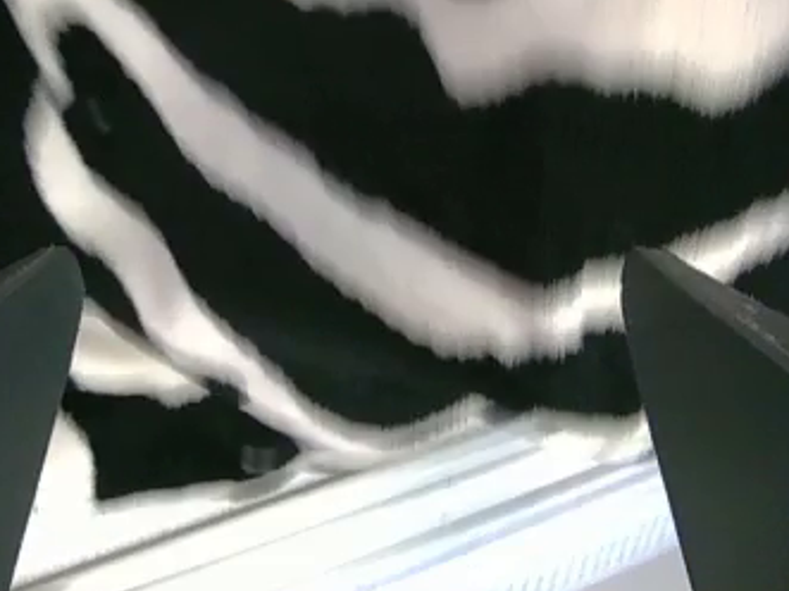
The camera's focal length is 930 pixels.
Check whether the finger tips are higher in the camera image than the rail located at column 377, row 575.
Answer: Yep
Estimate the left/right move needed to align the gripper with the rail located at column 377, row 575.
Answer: Right: 0.7 in
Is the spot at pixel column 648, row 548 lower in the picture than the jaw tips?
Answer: Yep
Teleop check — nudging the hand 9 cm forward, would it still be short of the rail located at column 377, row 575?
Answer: Nope
